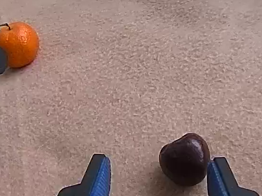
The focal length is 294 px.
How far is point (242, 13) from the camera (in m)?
0.212
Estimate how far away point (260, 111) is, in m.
0.156
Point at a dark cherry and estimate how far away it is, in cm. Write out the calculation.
Position in the image: (185, 159)
Opposite edges: (163, 173), (208, 150)
Apparent size = sqrt((208 - 163)^2 + (173 - 150)^2) = 51 px
True size: about 2.4 cm
Depth = focal length * true size / apparent size = 294 * 2.4 / 51 = 13.8 cm
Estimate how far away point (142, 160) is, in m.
0.148
